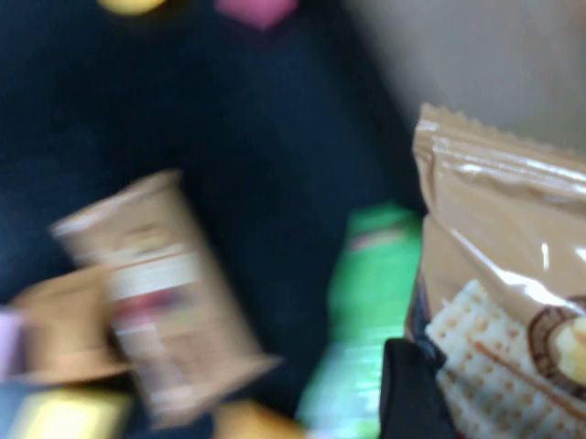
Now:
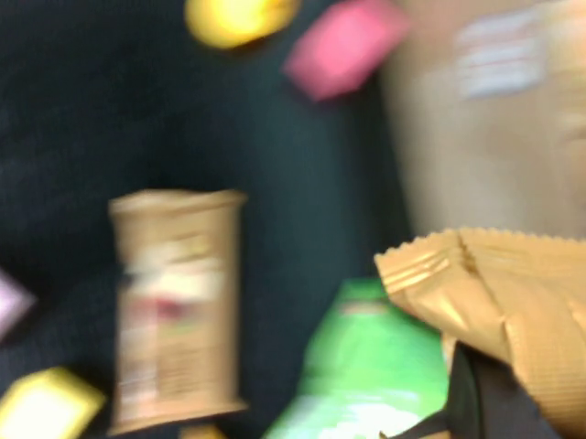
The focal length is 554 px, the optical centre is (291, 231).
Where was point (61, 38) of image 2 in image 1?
out of view
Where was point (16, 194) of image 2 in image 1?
out of view
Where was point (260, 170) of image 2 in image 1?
[224, 120]
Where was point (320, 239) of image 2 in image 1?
[306, 175]
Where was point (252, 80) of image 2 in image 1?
[189, 24]
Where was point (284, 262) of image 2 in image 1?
[275, 210]
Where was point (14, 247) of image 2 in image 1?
out of view
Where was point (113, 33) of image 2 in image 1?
[33, 20]
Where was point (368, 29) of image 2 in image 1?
out of view
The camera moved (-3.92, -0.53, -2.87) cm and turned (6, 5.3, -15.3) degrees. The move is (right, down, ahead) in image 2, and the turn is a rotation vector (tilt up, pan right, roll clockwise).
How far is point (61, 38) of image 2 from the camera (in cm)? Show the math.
In image 1: out of view, so can't triangulate
Depth ≈ 38.1 cm
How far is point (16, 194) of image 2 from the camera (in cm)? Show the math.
In image 1: out of view, so can't triangulate
Depth ≈ 35.6 cm
